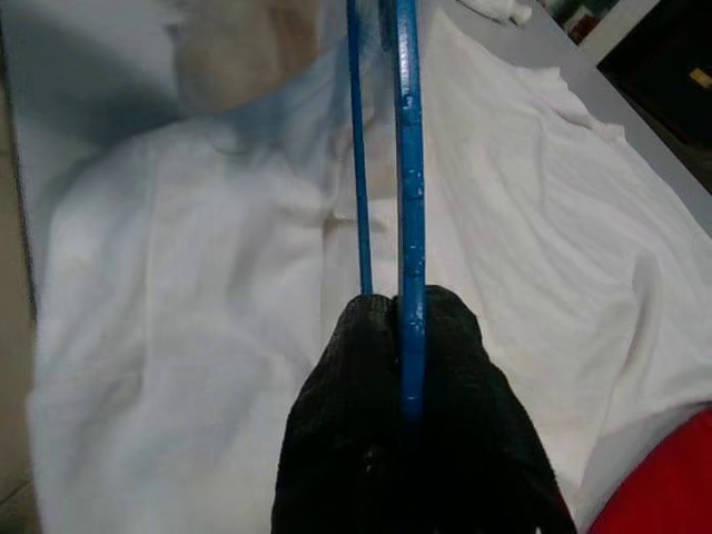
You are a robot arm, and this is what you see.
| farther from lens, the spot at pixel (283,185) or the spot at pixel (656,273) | spot at pixel (656,273) |
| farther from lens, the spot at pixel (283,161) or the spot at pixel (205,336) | spot at pixel (283,161) |
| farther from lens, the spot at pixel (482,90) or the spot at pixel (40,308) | spot at pixel (482,90) |
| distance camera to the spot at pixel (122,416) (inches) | 4.7 |
